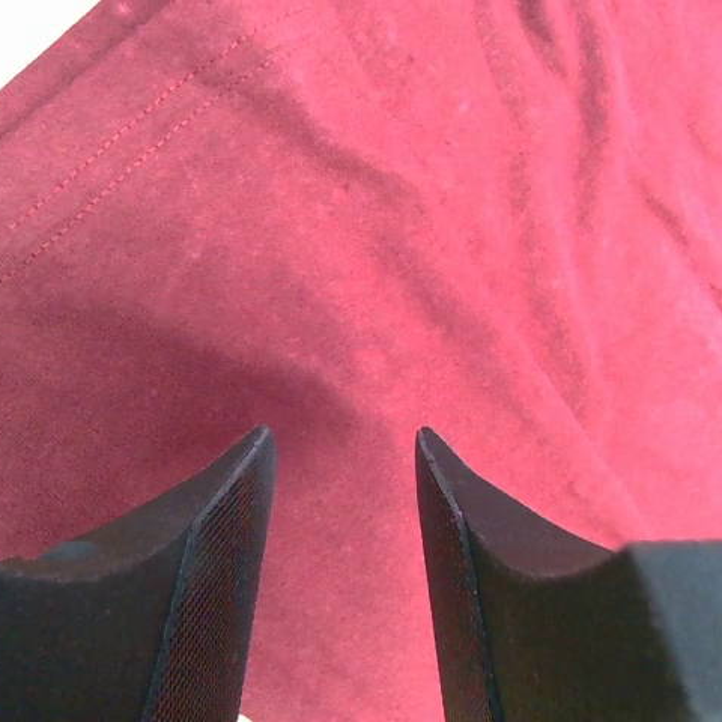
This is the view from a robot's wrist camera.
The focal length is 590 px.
> Along the approach direction, how far must the gripper still advance to reach the maroon cloth near (x=537, y=229)?
70 mm
> Is the closest approach of the TCP's axis to the maroon cloth near (x=537, y=229) within 40 mm?
Nope
